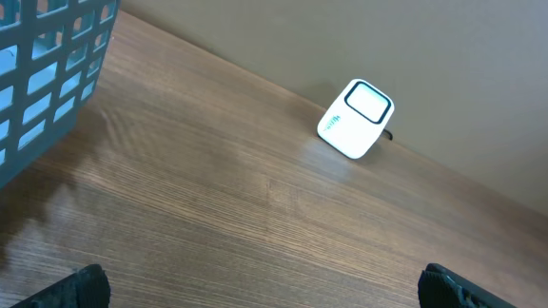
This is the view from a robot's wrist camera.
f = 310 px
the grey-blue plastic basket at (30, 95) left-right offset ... left: 13 centimeters
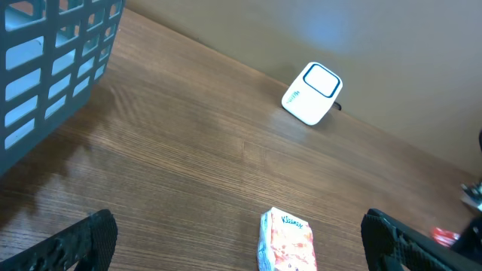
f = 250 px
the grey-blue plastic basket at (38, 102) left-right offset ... left: 14 centimeters
